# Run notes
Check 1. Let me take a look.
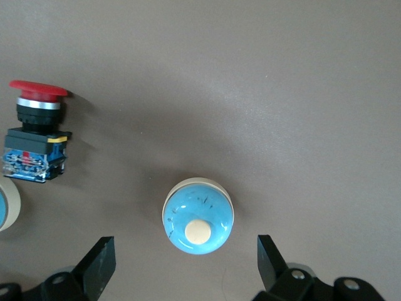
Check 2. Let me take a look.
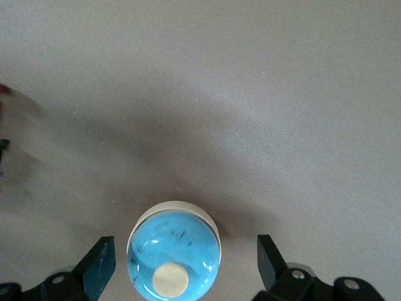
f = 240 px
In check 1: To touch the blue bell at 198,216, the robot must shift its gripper 0.3 in to the right, 0.3 in up and 0.9 in forward.
